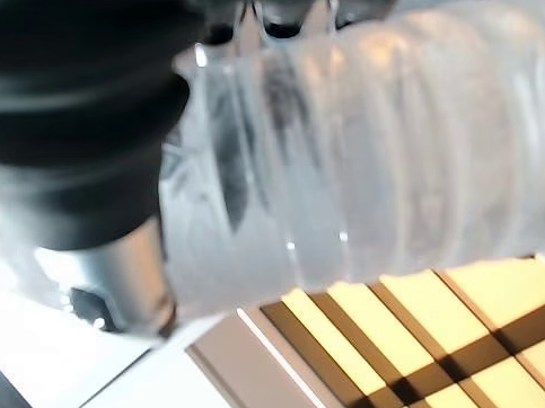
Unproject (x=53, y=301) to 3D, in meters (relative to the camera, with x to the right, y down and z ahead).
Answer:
(-0.066, 0.030, 0.101)

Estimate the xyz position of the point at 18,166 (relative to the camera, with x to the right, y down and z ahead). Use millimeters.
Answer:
(-41, -6, 53)

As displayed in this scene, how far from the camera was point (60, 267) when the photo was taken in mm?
74

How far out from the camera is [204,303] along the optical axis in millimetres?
111

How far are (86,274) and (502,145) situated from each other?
11.1cm

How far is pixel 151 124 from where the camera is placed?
0.06m

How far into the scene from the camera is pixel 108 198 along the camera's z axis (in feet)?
0.21

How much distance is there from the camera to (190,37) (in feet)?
0.20

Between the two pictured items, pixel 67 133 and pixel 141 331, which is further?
pixel 141 331

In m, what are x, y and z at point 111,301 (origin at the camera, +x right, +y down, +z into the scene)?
(-0.040, 0.024, 0.084)

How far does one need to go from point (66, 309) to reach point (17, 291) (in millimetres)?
28

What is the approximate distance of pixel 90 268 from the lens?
75mm

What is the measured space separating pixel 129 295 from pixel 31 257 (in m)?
0.04

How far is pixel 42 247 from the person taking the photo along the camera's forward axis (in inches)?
2.72

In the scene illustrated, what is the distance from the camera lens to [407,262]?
109 millimetres

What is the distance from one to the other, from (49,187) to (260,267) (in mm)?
64

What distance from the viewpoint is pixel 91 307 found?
0.08 meters

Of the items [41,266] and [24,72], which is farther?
[41,266]

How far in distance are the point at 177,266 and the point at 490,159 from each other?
91mm

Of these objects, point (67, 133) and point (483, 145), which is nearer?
point (67, 133)
